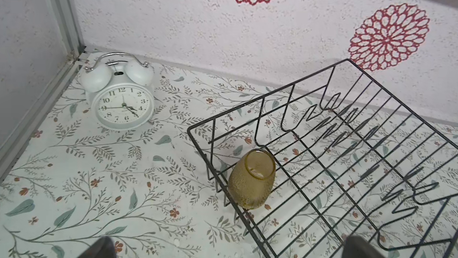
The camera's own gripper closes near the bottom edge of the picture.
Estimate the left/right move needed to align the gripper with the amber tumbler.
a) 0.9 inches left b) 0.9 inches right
b

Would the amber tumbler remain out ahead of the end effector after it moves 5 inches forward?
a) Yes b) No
a

